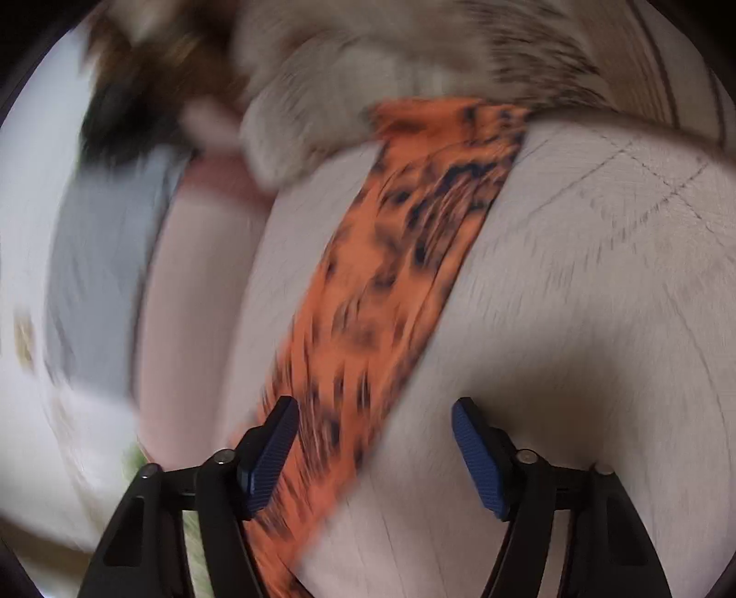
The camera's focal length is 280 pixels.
Ranking the spot at column 272, row 172 and the spot at column 167, row 190 by depth, the farther comes out as the spot at column 167, row 190.
The z-distance from the camera to the spot at column 227, row 151 is 0.427 metres.
The spot at column 541, row 139 appears at a camera distance of 0.120 metres.
In this image, the depth of the spot at column 592, row 230 is roughly 0.098 metres.
The spot at column 309, row 170 is at a depth of 0.345 metres.
The spot at column 265, row 300 appears at a camera distance of 0.392 metres.
A straight line from the spot at column 272, row 172 to the spot at column 227, row 151 would be 0.187 metres long.
